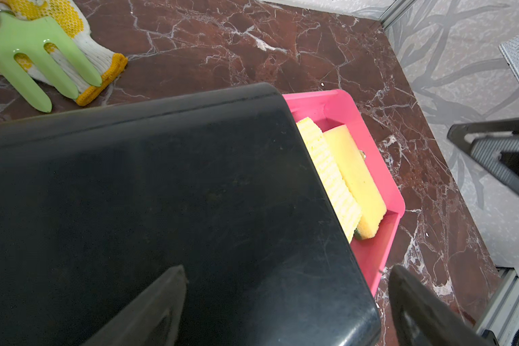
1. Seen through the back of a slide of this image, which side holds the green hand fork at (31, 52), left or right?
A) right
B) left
A)
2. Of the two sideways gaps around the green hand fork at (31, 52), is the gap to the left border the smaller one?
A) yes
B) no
A)
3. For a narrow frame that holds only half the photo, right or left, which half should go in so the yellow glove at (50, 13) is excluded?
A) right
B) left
A)
